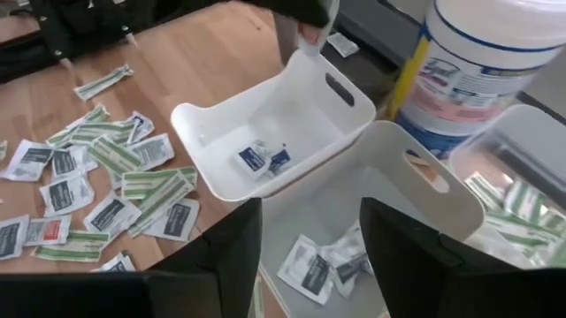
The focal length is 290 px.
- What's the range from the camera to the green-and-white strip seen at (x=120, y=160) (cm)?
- About 36.3 centimeters from the camera.
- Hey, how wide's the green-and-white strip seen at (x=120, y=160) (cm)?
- I'd say 3.1 centimeters.
